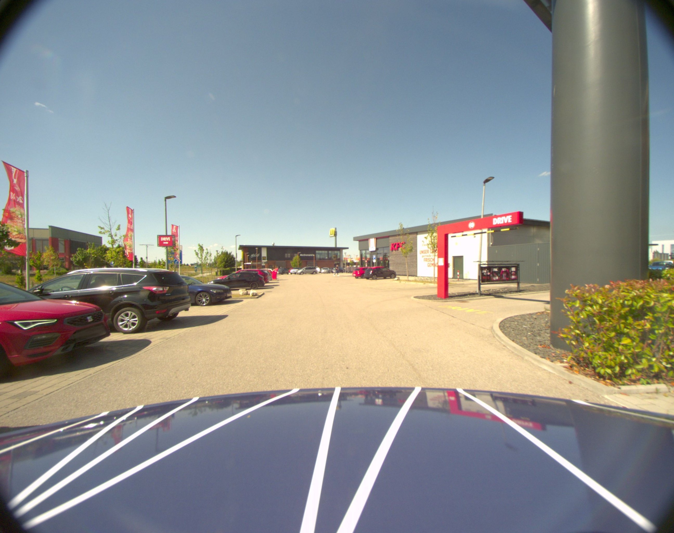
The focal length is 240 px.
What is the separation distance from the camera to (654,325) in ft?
8.72

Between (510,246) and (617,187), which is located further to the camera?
(510,246)

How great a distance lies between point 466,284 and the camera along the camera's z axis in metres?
18.9

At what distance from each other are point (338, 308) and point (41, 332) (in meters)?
7.71

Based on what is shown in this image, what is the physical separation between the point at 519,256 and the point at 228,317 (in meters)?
20.8

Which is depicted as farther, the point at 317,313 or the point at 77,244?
the point at 77,244

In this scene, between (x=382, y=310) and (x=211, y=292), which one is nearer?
(x=382, y=310)

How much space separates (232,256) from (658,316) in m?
71.0

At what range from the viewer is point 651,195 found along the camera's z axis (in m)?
3.77

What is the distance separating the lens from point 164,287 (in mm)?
6536

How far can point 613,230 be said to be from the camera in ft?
12.5

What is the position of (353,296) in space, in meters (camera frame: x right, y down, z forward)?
(0.90, 1.58, 13.85)

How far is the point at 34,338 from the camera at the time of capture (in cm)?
363

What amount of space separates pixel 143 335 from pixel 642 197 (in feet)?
35.7

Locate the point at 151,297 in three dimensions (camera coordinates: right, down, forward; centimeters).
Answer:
(-488, 73, 618)

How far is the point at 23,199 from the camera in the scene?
11004mm

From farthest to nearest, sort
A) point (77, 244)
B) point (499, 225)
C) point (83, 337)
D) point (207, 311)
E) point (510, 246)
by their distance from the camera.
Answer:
point (77, 244) → point (510, 246) → point (207, 311) → point (499, 225) → point (83, 337)

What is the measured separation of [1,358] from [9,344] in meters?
0.19

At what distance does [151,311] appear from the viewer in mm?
6130

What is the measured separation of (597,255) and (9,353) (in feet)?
30.2

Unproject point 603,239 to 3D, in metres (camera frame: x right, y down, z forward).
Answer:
(4.37, -0.48, 3.91)

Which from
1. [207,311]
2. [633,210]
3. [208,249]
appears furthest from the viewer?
[208,249]

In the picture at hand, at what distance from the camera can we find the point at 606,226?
3864 mm
